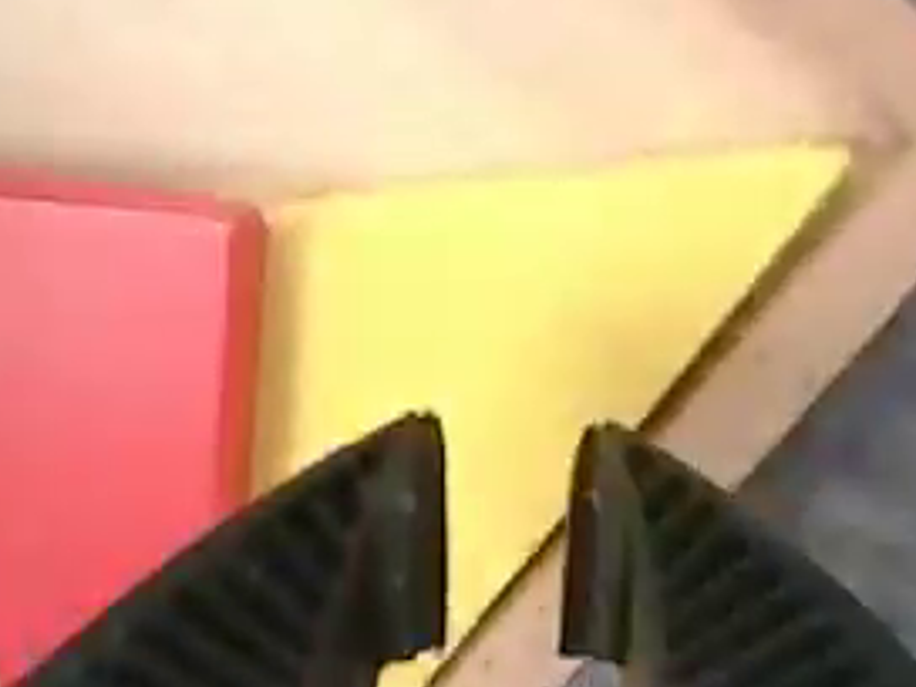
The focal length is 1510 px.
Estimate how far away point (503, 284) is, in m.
0.154
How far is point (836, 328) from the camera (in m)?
0.158
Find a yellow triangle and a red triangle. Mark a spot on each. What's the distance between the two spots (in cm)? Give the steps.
Yellow triangle: at (527, 311), depth ≈ 15.5 cm
Red triangle: at (5, 362), depth ≈ 14.7 cm
Offset across the image ≈ 5.0 cm
Depth offset = 15.5 − 14.7 = 0.8 cm
Distance = √(offset across the image² + depth offset²) = √(5.0² + 0.8²) = 5.1 cm
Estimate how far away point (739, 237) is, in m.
0.156
